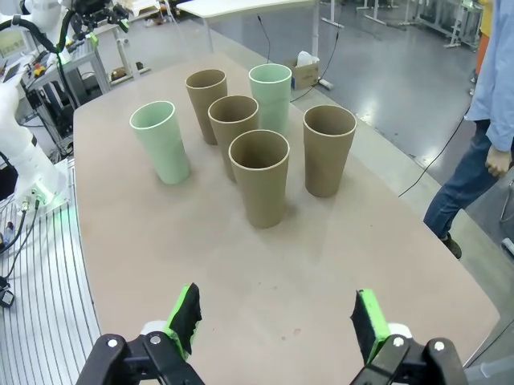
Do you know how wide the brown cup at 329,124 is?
7.3 cm
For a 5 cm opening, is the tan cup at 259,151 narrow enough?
No
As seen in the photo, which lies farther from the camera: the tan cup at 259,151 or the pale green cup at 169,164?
The pale green cup
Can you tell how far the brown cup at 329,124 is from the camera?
48.6 cm
